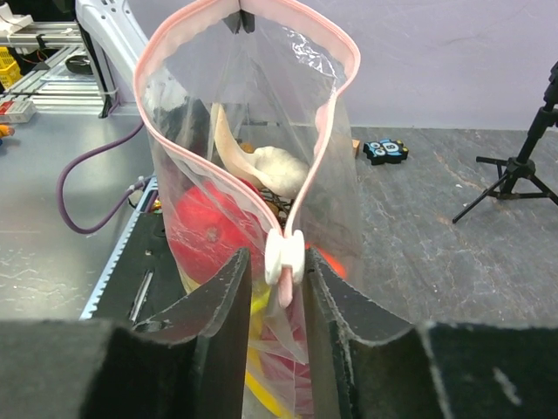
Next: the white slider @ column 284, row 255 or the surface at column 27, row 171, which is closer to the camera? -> white slider @ column 284, row 255
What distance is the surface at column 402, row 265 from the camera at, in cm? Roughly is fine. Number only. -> 49
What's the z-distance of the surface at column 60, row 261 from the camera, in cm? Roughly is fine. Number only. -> 50
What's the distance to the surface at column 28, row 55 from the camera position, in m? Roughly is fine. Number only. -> 1.17
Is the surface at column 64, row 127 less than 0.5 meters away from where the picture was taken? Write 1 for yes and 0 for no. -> 0
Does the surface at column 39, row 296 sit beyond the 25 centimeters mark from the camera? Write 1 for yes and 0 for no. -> 1
